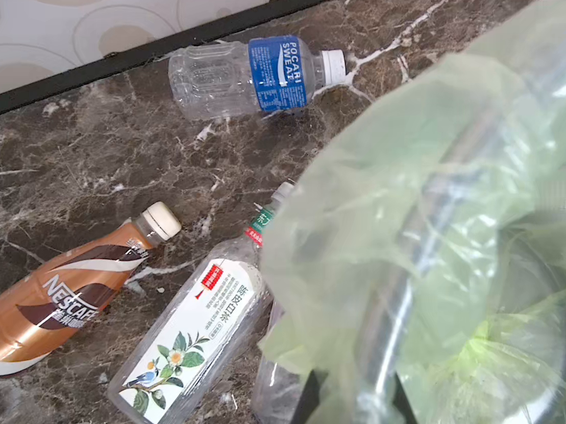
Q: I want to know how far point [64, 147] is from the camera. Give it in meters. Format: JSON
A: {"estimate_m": 0.395}
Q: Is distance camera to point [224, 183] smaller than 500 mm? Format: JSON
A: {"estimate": true}
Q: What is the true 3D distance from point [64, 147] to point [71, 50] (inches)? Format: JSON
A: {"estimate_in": 4.0}
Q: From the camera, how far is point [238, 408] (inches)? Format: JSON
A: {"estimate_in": 13.1}
